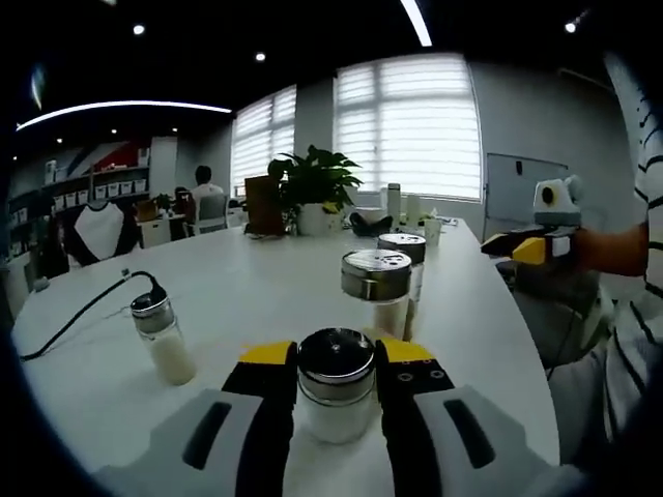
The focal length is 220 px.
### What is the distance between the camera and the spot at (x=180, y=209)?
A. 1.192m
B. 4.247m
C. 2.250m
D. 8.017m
C

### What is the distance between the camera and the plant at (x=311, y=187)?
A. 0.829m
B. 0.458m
A

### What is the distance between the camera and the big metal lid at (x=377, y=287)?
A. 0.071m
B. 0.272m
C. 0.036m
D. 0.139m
D

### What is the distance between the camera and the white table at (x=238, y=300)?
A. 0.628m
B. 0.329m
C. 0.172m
B

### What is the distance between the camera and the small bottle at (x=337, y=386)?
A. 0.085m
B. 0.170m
A

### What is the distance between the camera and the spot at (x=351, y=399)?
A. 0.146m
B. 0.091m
B

